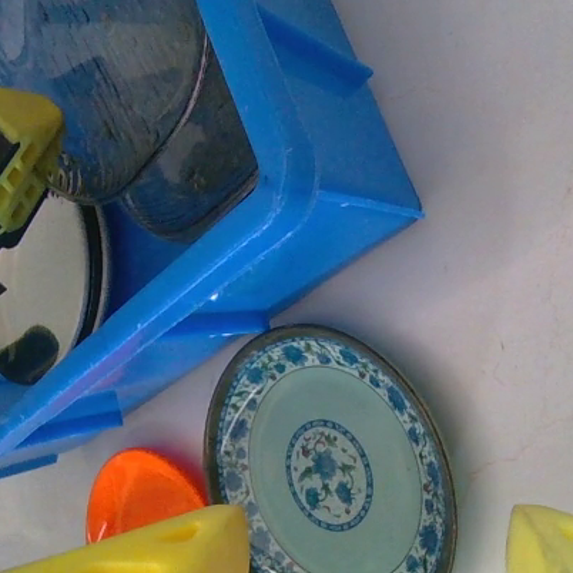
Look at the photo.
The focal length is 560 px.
(1) Tell me the distance from the viewpoint to the silver plate at pixel (39, 298). Roughly is fine.
Solution: Approximately 0.38 m
(2) Measure the sideways offset of the silver plate at pixel (39, 298) from the jaws. Roughly is fine.
Solution: 0.23 m left
